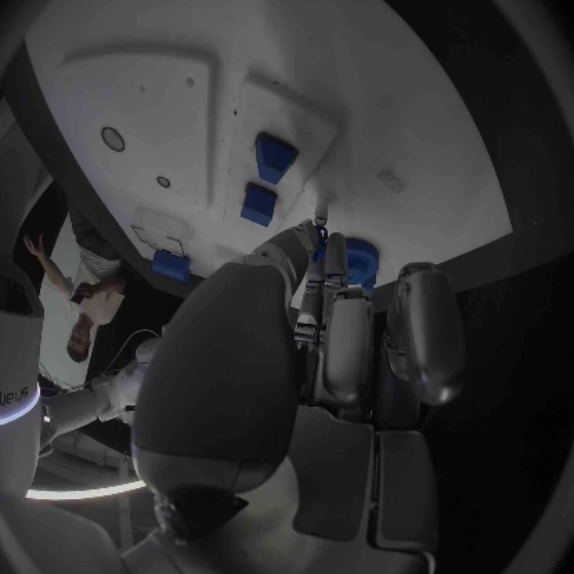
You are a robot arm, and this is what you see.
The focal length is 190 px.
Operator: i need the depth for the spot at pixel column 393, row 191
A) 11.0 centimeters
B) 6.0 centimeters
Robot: A)
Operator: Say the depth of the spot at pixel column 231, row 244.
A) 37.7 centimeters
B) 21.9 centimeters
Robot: B)
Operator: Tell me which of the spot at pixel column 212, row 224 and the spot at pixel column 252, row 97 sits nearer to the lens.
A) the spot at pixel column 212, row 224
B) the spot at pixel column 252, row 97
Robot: B)
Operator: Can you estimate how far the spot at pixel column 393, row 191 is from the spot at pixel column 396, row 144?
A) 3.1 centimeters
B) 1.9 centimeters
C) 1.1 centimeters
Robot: A)
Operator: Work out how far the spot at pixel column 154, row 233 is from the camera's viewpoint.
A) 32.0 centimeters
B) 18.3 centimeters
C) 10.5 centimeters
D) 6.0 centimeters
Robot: B)
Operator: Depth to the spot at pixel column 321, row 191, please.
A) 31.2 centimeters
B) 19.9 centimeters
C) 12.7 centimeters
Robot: C)
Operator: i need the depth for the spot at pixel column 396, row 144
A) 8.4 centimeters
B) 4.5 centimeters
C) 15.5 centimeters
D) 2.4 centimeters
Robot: A)
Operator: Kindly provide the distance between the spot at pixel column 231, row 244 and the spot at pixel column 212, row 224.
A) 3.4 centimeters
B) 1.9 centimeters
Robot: A)
